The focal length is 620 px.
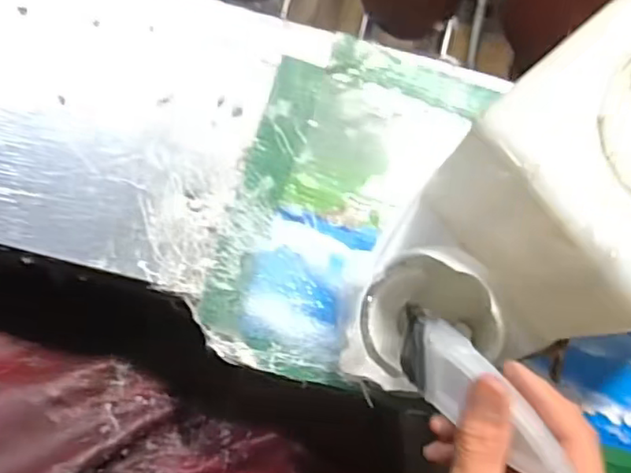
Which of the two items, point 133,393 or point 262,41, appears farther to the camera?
point 133,393

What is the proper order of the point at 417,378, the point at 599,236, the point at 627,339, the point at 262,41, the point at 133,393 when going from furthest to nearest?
the point at 133,393, the point at 262,41, the point at 627,339, the point at 417,378, the point at 599,236

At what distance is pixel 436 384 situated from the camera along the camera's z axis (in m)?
0.317

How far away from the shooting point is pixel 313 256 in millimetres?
424

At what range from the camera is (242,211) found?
431 mm

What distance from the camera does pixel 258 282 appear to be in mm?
418

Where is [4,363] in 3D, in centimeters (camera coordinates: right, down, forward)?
(-24.9, 10.4, 49.8)

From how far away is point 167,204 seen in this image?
1.443 ft

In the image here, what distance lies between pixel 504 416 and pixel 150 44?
0.355 m

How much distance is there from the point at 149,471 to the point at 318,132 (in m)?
0.304

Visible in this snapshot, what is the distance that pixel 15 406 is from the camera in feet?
1.543

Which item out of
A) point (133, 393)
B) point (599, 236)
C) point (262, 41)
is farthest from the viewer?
point (133, 393)

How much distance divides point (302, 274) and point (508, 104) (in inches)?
7.31

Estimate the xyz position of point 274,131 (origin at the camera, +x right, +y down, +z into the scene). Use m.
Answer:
(-0.027, -0.070, 0.441)

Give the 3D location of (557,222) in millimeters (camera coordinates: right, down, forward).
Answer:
(109, -6, 277)

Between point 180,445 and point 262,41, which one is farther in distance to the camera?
point 180,445

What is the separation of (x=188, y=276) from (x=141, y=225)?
0.163 feet

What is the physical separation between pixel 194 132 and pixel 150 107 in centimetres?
3.6

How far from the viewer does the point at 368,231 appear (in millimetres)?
430

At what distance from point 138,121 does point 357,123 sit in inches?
6.03

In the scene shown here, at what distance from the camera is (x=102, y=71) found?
463mm

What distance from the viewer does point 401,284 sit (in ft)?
1.273
